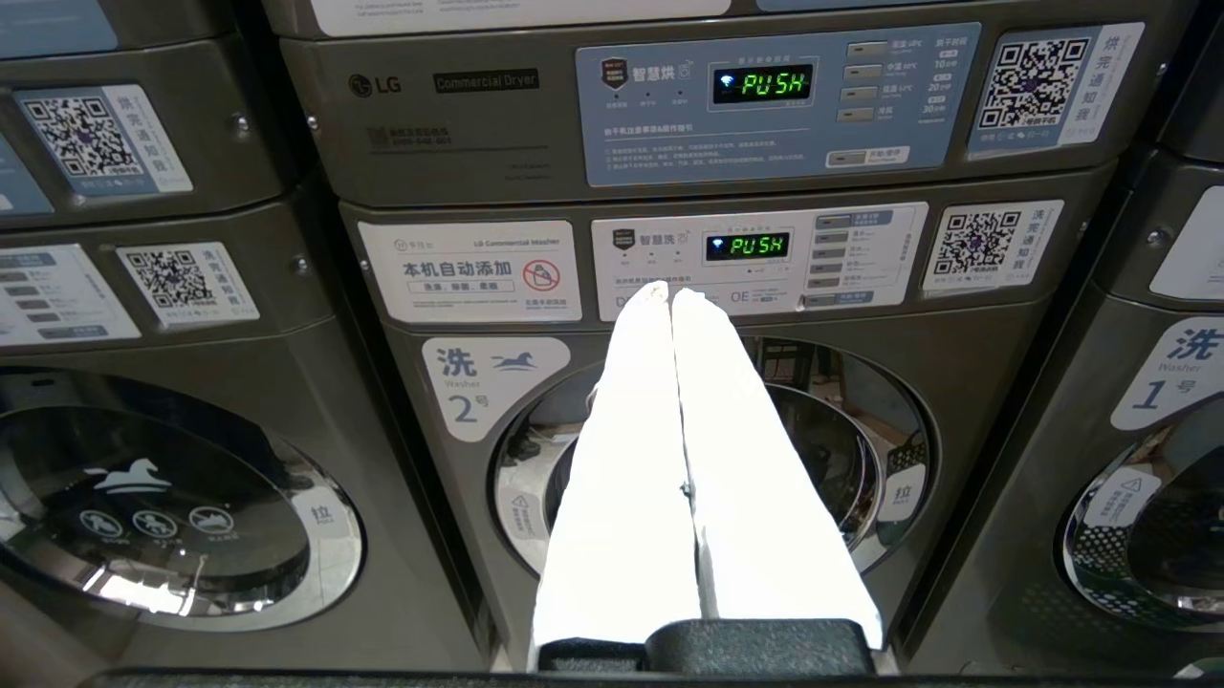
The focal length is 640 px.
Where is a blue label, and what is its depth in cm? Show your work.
Pixel: (809, 103)
Edges: (581, 119), (962, 95)
Size in the image = sqrt((962 - 581)^2 + (119 - 95)^2) = 382 px
Actual size: about 27.9 cm
Depth = focal length * actual size / size in the image = 640 * 27.9 / 382 = 46.7 cm
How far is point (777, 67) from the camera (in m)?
0.44
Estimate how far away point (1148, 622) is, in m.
0.87
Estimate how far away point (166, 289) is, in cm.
58.0
